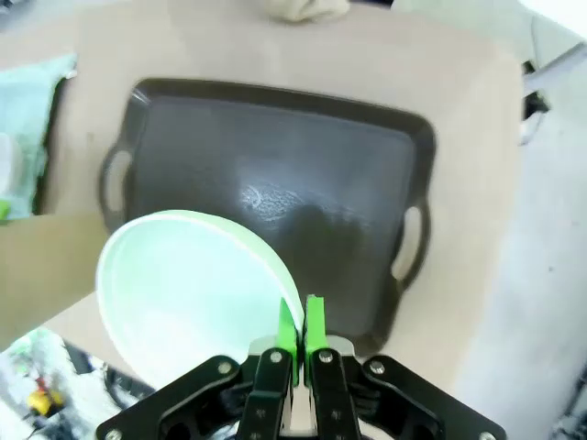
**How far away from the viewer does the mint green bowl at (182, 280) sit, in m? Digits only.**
0.162

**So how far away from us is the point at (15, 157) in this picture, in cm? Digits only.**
40.9

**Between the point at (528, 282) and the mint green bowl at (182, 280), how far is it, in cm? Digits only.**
150.9

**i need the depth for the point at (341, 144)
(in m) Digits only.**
0.379

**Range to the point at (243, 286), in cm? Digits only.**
15.5

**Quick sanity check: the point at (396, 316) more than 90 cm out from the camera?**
no

